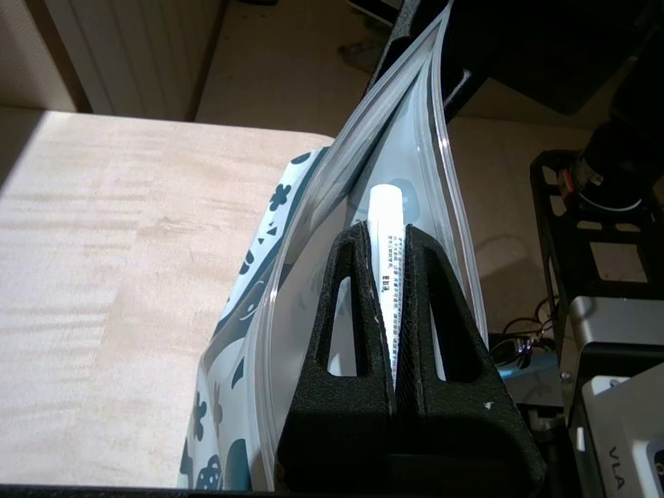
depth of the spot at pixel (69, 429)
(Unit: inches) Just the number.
7.6
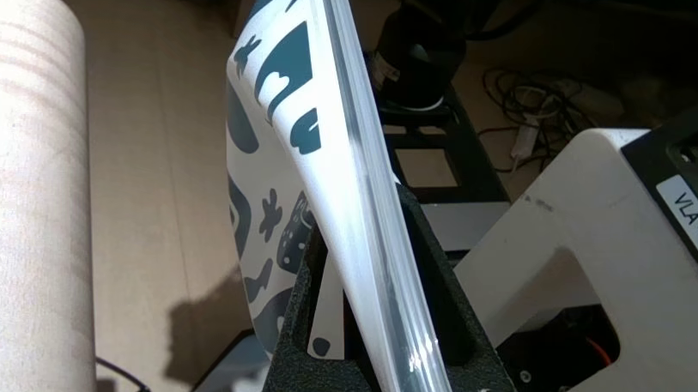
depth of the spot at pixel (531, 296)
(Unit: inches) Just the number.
13.1
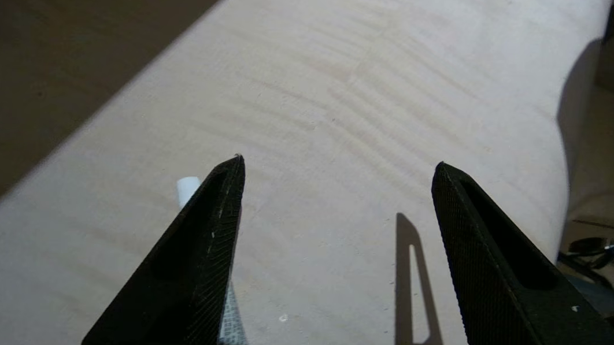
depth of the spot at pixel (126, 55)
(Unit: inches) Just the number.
6.7
